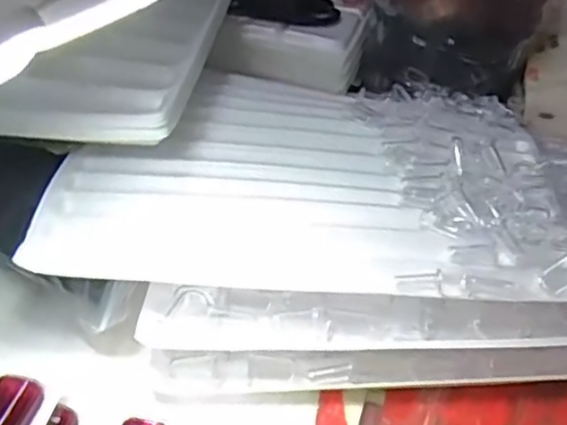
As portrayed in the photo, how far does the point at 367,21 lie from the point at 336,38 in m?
0.084

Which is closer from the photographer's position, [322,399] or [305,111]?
[322,399]

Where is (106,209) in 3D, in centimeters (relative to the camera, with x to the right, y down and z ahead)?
(-12.8, -0.2, 51.5)

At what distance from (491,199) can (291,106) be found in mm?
223

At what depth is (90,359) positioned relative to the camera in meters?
0.515

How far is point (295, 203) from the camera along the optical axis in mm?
517

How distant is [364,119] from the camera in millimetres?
618

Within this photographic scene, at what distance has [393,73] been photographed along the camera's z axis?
78.1 centimetres

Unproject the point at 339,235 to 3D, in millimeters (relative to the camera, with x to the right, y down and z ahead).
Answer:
(41, 17, 492)

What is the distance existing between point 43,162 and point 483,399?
1.303 ft

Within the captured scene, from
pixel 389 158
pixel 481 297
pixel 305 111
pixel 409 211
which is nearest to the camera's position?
pixel 481 297

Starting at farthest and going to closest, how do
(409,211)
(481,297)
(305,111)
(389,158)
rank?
(305,111) → (389,158) → (409,211) → (481,297)

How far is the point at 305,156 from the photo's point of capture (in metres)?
0.580

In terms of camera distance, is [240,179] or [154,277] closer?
[154,277]

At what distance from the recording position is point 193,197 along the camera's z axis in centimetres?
52.8

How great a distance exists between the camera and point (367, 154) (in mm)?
585

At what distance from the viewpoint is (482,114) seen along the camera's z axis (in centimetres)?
63.3

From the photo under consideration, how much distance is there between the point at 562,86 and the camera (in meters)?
0.753

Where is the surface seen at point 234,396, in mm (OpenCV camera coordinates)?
(-34, 128, 476)

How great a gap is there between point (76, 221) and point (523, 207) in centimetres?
32.5

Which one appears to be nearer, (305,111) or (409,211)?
(409,211)

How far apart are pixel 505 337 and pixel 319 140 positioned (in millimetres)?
235

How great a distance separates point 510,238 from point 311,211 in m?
0.146
